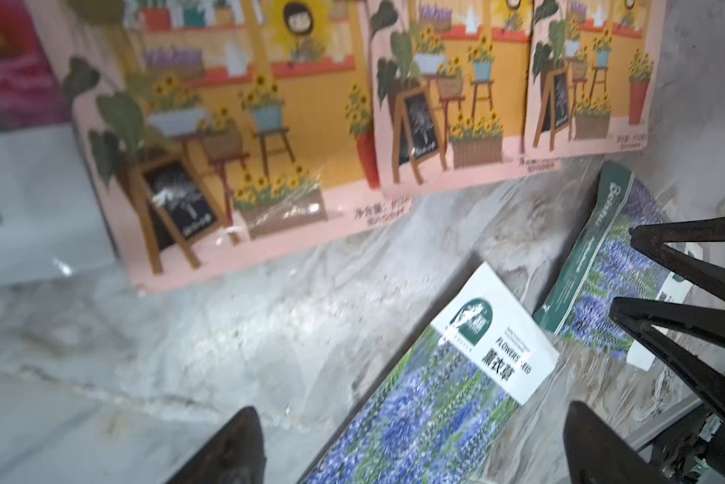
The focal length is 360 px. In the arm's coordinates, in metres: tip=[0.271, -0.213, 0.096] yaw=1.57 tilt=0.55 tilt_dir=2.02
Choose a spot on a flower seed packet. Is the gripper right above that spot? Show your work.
Flower seed packet: at (387, 477)
Where the gripper would land: (328, 296)
Error right in the picture ≈ 0.029 m
Error up in the picture ≈ -0.112 m
Picture right, in the arm's axes = (cos(yaw), sin(yaw)) = (cos(1.57), sin(1.57)) = (0.001, 1.000)
Picture up, in the arm's axes = (-sin(yaw), cos(yaw)) = (-1.000, 0.001)
Move = error right × picture right + error up × picture up = 0.029 × (0.001, 1.000) + (-0.112) × (-1.000, 0.001) = (0.112, 0.029) m
New position = tip + move = (0.271, -0.213) + (0.112, 0.029) = (0.383, -0.184) m
Distance to move = √(0.112² + 0.029²) = 0.116 m
Lined up (within 0.02 m)? 0.116 ≥ 0.02, so no
